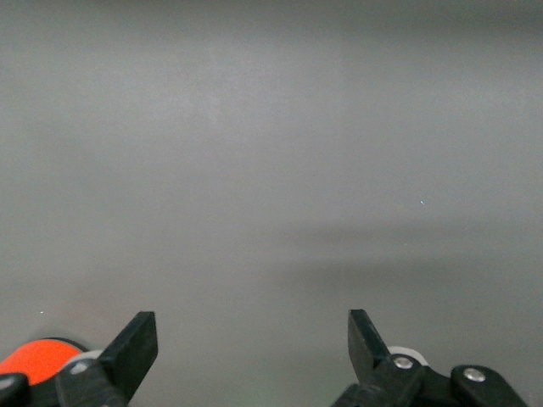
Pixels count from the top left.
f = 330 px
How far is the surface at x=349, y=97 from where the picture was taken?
53.2 cm
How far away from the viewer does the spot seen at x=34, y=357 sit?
56.9 cm
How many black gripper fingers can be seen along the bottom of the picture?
There are two black gripper fingers.
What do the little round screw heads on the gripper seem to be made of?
Shiny silvery metal
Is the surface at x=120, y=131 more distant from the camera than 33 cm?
yes
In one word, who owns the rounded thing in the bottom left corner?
Unknown
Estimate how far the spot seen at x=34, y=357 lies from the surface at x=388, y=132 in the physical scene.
71.9 cm
